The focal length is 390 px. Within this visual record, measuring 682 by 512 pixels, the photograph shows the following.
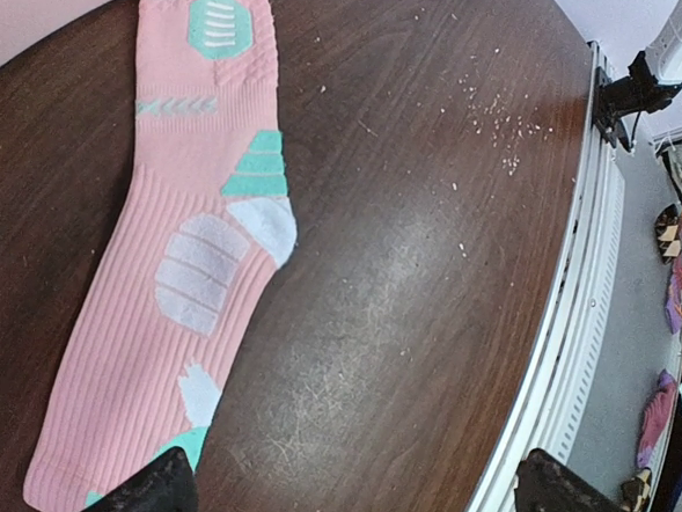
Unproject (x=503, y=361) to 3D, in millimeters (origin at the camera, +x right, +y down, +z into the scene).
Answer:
(139, 90, 305)

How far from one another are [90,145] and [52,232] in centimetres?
5.3

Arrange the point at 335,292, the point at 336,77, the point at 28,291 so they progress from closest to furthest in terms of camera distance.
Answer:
the point at 28,291 → the point at 335,292 → the point at 336,77

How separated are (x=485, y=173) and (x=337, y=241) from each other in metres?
0.173

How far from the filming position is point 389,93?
0.295 m

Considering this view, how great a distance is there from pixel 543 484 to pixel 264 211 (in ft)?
0.613

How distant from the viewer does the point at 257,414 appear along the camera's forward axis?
0.205m

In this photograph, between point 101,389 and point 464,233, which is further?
point 464,233

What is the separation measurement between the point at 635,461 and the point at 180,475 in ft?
2.139

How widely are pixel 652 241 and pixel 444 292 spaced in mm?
558

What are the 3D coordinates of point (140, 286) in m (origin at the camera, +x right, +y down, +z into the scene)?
(-0.102, 0.015, 0.181)

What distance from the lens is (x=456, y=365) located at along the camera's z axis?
0.918 ft

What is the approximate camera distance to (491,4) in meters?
0.422

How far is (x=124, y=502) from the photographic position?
6.2cm

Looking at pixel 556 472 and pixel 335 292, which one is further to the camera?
pixel 335 292

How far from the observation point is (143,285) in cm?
18.2

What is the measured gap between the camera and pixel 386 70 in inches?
11.76

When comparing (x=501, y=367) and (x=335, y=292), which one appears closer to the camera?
(x=335, y=292)

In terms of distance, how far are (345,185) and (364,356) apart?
11.3 cm

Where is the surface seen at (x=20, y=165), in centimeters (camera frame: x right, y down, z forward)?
(-17.8, -5.3, 16.3)

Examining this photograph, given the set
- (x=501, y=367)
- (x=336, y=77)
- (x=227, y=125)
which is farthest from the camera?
(x=501, y=367)

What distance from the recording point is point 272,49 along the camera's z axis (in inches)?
9.32

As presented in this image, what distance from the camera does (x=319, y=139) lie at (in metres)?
0.256
